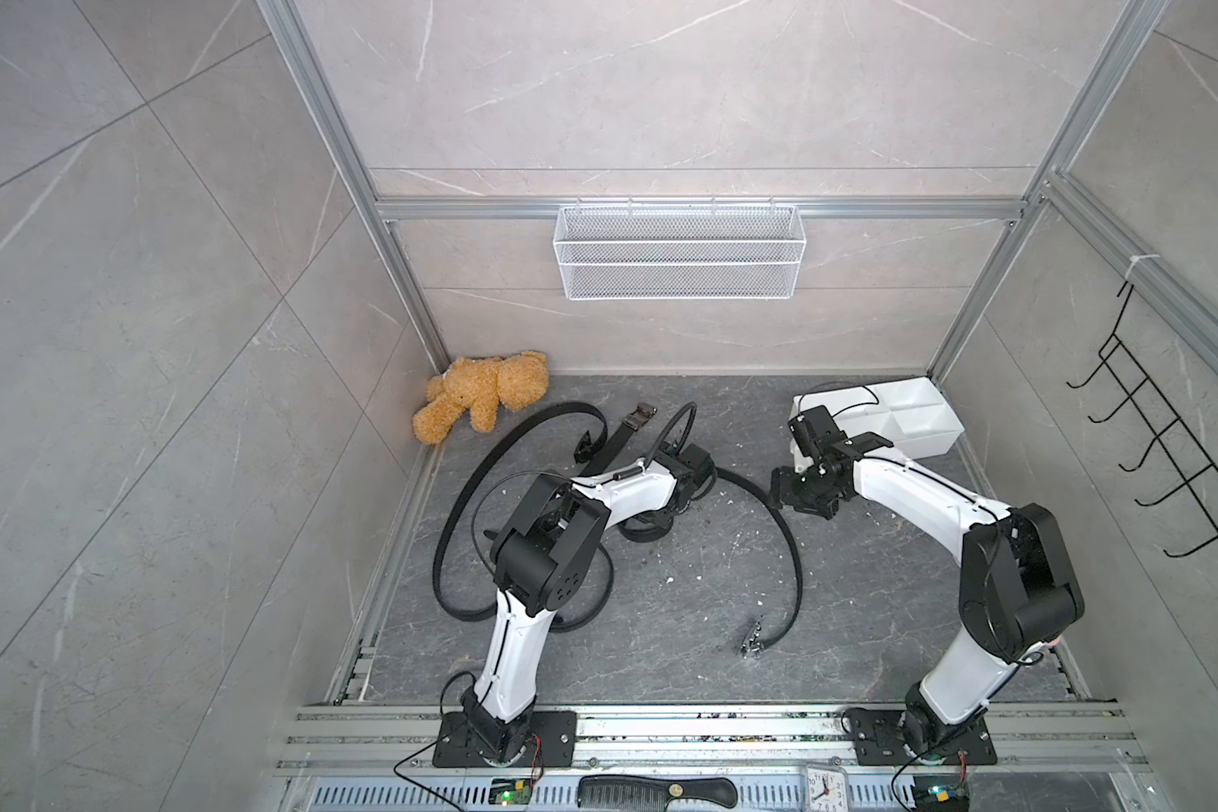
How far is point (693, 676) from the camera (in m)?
0.811
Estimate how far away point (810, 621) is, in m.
0.865
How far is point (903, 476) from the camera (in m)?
0.598
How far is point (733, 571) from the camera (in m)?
0.921
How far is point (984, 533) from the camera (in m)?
0.482
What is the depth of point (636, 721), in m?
0.777
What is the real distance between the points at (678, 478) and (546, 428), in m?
0.510
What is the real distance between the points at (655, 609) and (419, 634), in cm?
39.5
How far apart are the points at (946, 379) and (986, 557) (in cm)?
91.8
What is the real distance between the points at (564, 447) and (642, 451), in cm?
17.0
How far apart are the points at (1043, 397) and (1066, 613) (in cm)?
60.8
